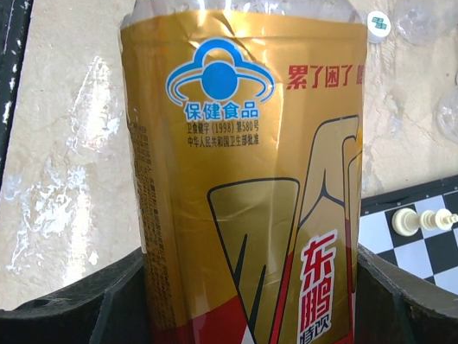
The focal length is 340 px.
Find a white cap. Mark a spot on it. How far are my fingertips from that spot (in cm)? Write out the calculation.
Where the fingertips would meet: at (255, 241), depth ≈ 14.9 cm
White cap: at (378, 24), depth ≈ 34.9 cm
Ahead = object depth − fingertip depth = 34.9 − 14.9 = 20.0 cm
Right of the fingertips ≈ 12.6 cm
Down from the fingertips ≈ -20.0 cm
Distance = √(ahead² + right² + down²) = √(20.0² + 12.6² + (-20.0)²) = 31.0 cm
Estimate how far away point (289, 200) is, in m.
0.075
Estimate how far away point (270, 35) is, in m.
0.062
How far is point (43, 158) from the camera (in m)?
0.263
